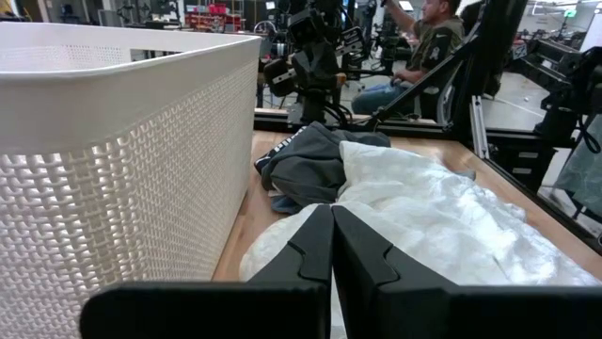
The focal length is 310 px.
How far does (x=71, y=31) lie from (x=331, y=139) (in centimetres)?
39.8

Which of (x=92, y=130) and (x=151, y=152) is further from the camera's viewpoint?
(x=151, y=152)

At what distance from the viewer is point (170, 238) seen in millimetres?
182

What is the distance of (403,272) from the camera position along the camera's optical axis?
0.062 meters

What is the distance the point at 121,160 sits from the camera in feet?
0.414

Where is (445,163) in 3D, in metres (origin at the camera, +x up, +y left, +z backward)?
(0.019, -0.310, -0.660)

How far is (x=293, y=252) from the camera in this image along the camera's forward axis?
0.234 ft

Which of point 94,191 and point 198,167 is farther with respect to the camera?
point 198,167

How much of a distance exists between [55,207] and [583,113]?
980 millimetres

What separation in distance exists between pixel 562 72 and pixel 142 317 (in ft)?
3.034

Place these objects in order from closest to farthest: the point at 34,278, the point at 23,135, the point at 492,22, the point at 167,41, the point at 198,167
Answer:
1. the point at 23,135
2. the point at 34,278
3. the point at 198,167
4. the point at 167,41
5. the point at 492,22

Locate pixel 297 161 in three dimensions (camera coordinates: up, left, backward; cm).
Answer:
(1.5, 0.7, -41.5)

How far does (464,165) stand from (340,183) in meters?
0.381

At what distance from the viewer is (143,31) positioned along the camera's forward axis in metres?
0.416

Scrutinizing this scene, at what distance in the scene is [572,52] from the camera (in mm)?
656

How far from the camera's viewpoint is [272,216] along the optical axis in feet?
1.307

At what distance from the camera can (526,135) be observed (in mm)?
757
